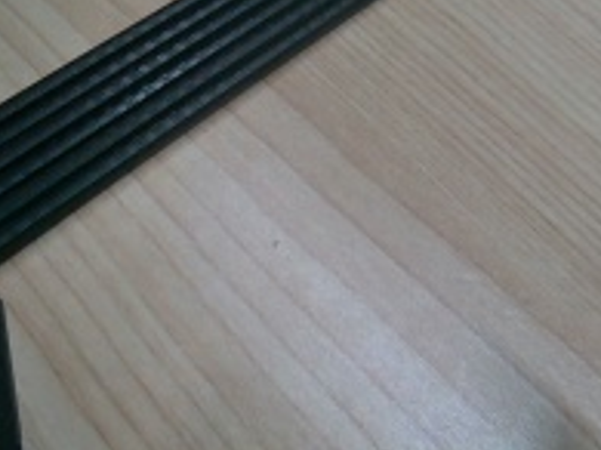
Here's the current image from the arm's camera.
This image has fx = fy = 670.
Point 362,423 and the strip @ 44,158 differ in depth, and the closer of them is point 362,423.
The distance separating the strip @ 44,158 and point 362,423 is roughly 86 millimeters.
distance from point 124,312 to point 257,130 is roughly 49 millimeters
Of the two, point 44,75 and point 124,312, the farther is point 44,75.
